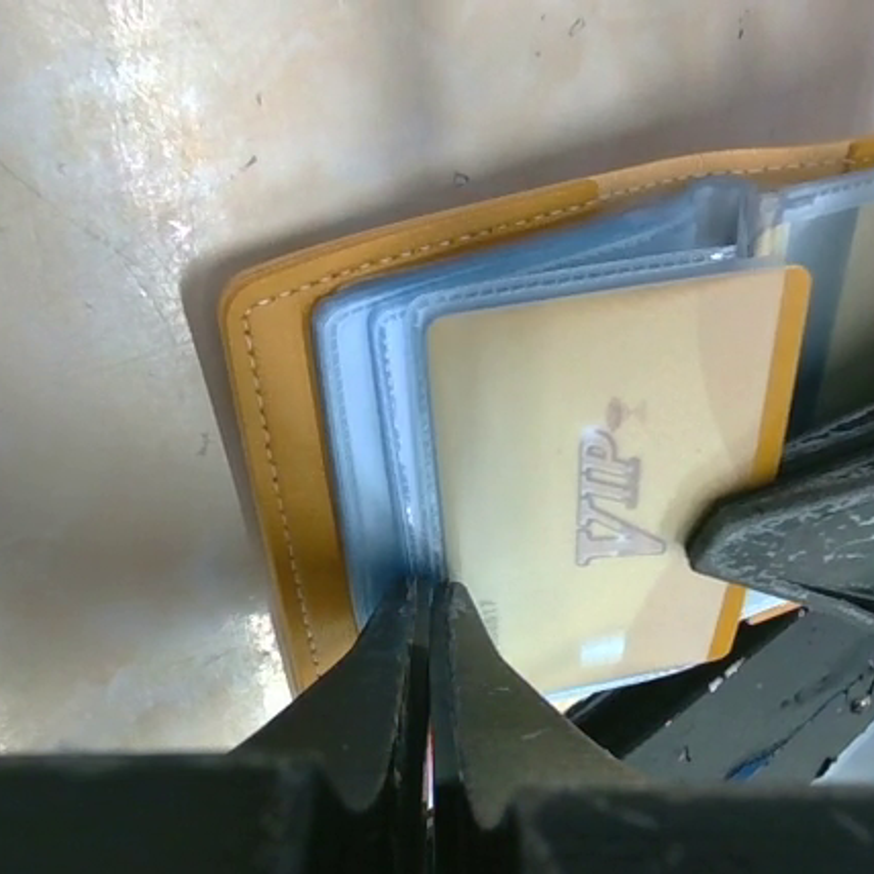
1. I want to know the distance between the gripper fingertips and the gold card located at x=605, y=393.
48 mm.
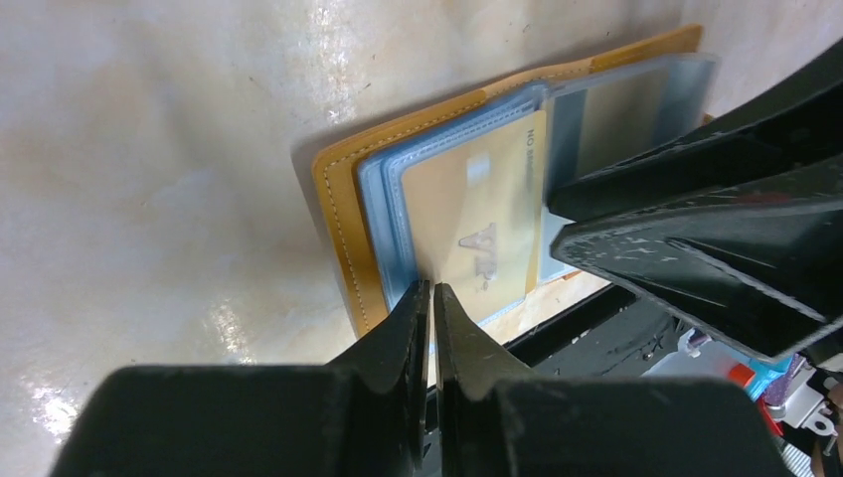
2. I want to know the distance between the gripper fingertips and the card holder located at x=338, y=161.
58 mm.
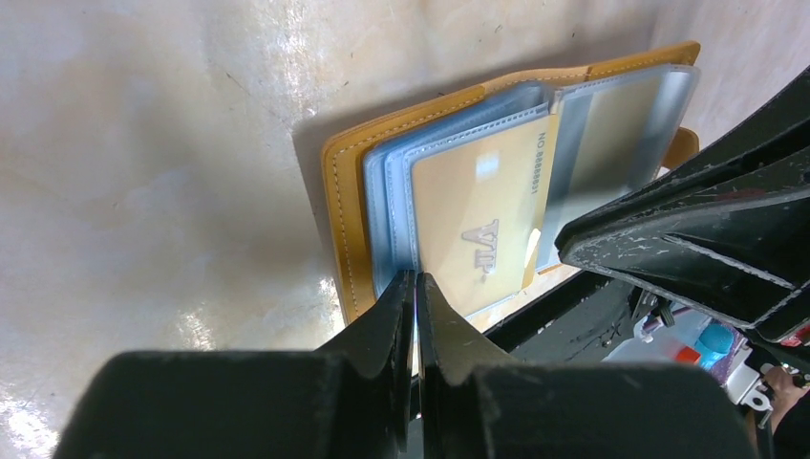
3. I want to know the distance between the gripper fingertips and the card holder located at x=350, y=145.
59 mm.
